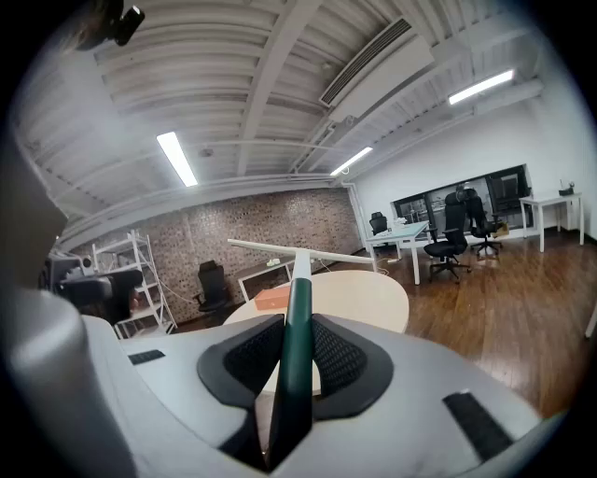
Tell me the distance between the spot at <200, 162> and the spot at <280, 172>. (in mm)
2057 mm

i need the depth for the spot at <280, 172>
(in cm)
It's about 363 cm away.

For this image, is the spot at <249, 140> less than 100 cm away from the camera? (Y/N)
N

